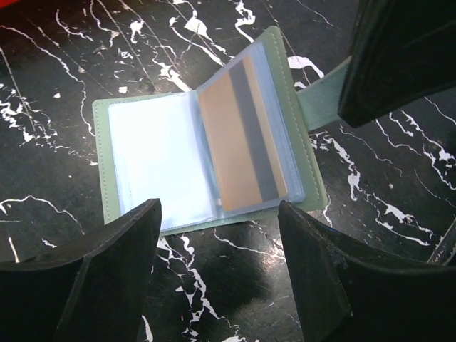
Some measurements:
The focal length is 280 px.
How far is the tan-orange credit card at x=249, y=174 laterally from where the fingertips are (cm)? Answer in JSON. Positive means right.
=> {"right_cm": 2}
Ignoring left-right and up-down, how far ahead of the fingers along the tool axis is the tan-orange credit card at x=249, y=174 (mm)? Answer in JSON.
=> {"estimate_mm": 26}
